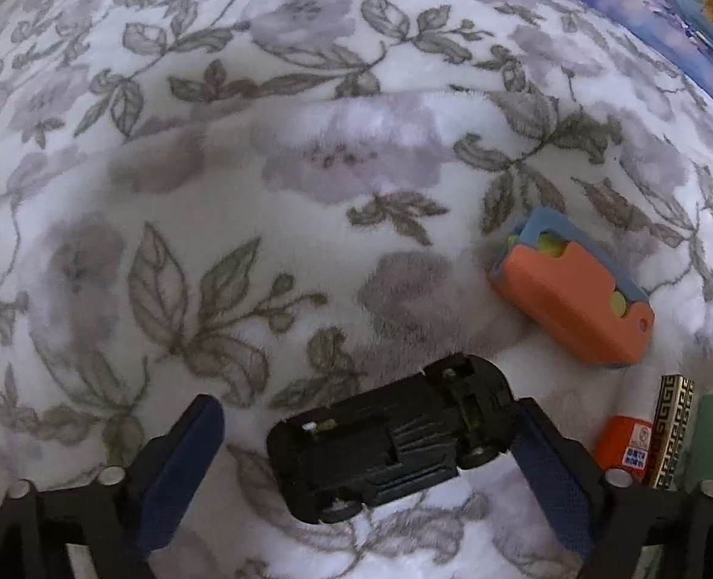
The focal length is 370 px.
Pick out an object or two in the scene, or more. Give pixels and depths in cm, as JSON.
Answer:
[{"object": "black toy car", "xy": [392, 442], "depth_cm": 9.4}]

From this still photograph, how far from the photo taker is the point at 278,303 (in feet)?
0.428

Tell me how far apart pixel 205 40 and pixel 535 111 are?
176 mm

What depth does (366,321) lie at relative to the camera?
0.131 m

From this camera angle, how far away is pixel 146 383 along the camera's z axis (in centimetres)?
12.0

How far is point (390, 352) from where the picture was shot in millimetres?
129

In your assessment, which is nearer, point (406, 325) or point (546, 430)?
point (546, 430)

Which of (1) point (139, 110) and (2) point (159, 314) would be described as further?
(1) point (139, 110)

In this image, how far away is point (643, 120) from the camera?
0.539ft

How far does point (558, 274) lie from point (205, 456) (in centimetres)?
12.7

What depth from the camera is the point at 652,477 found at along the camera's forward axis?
10.3 centimetres

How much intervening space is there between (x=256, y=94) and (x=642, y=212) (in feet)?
0.652

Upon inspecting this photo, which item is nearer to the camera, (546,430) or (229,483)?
(546,430)

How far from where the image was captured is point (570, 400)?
12.7cm

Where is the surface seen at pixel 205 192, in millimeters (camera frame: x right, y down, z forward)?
(-61, -39, 138)

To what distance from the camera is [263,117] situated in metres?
0.134

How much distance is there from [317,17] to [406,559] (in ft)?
0.855

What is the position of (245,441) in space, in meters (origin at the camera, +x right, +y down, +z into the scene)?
(-0.039, 0.053, 0.118)
